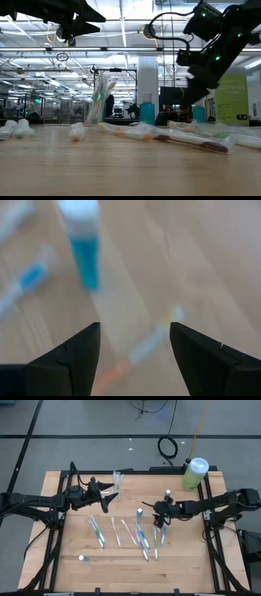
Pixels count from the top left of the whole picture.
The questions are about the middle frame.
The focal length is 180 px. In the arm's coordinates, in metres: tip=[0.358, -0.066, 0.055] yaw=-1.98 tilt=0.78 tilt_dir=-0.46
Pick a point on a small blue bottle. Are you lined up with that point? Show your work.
Small blue bottle: pixel (81, 249)
Going straight down, the gripper lands at: (126, 344)
Error right in the image ≈ -0.036 m
Error up in the image ≈ 0.054 m
Image right, in the arm's axes = (cos(yaw), sin(yaw)) = (cos(-1.98), sin(-1.98)) = (-0.398, -0.917)
Image up, in the arm's axes = (-sin(yaw), cos(yaw)) = (0.917, -0.398)
Move = error right × image right + error up × image up = -0.036 × (-0.398, -0.917) + 0.054 × (0.917, -0.398) = (0.064, 0.012) m
Target = tip + move = (0.358, -0.066) + (0.064, 0.012) = (0.422, -0.054) m
Length of the move = √(0.064² + 0.012²) = 0.065 m
Lined up (within 0.02 m)? 0.065 ≥ 0.02, so no
